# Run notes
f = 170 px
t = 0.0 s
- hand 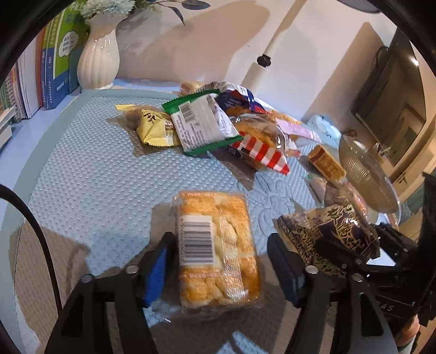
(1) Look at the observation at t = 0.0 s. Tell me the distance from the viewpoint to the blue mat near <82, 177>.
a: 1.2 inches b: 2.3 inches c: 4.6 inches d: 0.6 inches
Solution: c
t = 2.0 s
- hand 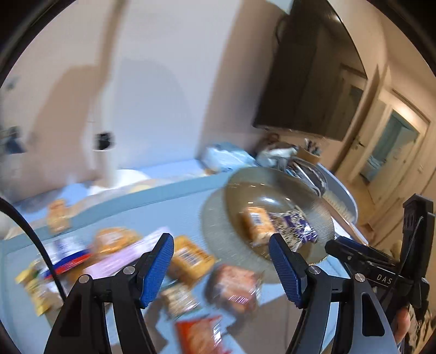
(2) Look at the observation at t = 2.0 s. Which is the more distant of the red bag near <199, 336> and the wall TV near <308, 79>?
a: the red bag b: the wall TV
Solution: b
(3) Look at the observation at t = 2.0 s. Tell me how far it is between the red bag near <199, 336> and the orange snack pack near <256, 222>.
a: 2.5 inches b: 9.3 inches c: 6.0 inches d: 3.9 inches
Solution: b
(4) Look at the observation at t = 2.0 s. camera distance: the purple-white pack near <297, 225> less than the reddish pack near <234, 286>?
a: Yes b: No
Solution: b
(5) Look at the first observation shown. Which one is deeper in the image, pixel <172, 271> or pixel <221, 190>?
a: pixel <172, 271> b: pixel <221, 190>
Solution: b
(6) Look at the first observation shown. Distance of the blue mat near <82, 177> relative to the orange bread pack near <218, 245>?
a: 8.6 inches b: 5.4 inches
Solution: b
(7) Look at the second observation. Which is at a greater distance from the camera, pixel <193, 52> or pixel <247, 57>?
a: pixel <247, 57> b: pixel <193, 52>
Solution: a
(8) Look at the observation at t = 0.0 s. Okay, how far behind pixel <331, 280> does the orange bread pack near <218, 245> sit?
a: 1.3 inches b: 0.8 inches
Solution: a
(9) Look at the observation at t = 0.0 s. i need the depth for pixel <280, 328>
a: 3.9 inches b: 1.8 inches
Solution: a
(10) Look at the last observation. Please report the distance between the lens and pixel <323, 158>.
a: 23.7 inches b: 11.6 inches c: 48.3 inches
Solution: c
